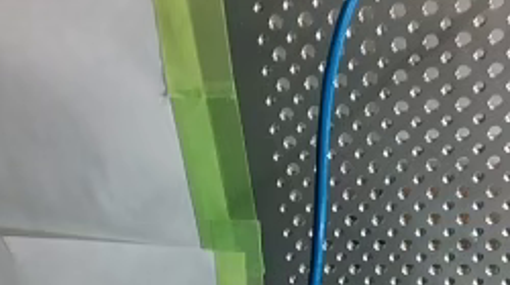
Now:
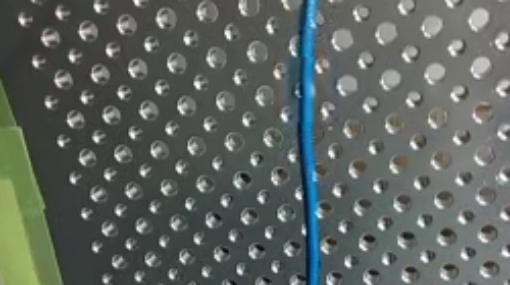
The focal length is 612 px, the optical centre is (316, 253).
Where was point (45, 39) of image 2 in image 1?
[289, 169]
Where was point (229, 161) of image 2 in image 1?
[401, 256]
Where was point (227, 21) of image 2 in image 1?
[417, 171]
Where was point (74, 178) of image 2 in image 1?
[289, 256]
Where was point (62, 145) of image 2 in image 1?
[285, 235]
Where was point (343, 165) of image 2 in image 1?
[482, 267]
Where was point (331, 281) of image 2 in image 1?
out of view
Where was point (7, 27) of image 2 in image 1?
[264, 159]
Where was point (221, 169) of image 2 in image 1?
[395, 261]
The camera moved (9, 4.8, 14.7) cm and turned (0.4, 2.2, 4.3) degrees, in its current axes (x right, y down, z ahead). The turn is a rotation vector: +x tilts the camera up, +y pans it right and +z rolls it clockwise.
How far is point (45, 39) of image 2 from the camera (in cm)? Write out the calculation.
In image 1: (289, 169)
Lens distortion: small
Without the rotation = (289, 169) rotated by (-0.4, -2.2, -4.3) degrees = (259, 176)
Parallax in x = 259 - 45 = 214 px
Pixels from centre = 259 - 316 = -57 px
Depth = (focal length * move right - pixels from centre * move ahead) / parallax = (612 * 9 - (-57) * 14.7) / 214 = (5508 - (-837.9)) / 214 = 6345.9 / 214 = 29.7 cm
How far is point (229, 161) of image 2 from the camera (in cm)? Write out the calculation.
In image 1: (401, 256)
Lens distortion: small
Without the rotation = (401, 256) rotated by (-0.4, -2.2, -4.3) degrees = (377, 255)
Parallax in x = 377 - 229 = 148 px
Pixels from centre = 377 - 316 = 61 px
Depth = (focal length * move right - pixels from centre * move ahead) / parallax = (612 * 9 - 61 * 14.7) / 148 = (5508 - 896.7) / 148 = 4611.3 / 148 = 31.2 cm
